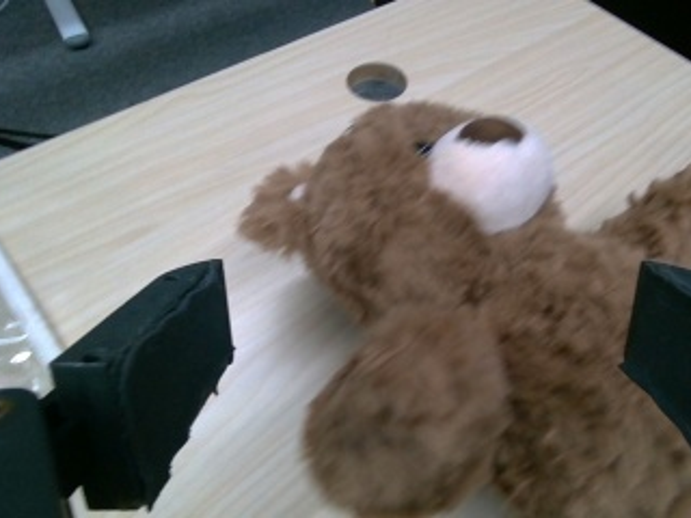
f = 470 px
How far is the surface at (242, 493) from where the picture was taken? -> Estimated at 22.9 cm.
how far away is the surface at (659, 249) from the camera in this shot -> Maybe 21.0 cm.
What depth would a depth sensor at the camera report for the surface at (456, 145)? -> Approximately 18.4 cm.
How far is the surface at (150, 111) from me, looking through this camera? -> About 37.3 cm from the camera.
